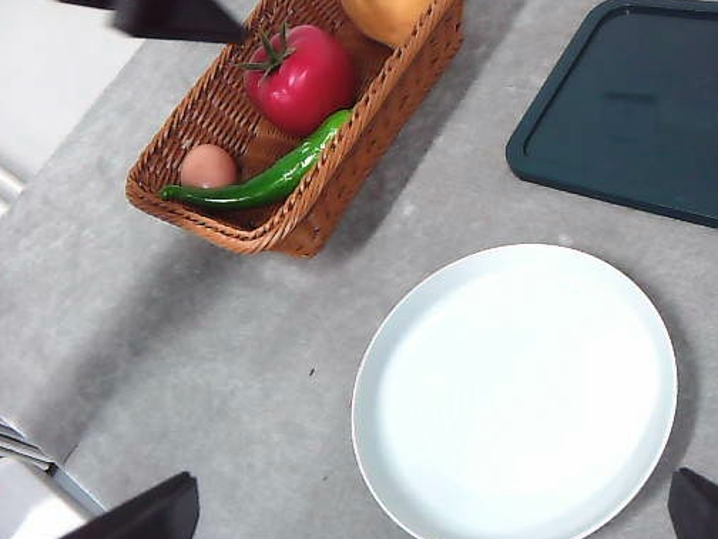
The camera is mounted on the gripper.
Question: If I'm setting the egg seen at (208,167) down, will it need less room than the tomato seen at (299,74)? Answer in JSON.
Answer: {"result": "yes"}

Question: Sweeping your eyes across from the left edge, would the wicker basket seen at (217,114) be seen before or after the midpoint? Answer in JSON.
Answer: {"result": "before"}

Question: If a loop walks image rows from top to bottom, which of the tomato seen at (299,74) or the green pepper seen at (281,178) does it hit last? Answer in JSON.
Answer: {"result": "the green pepper"}

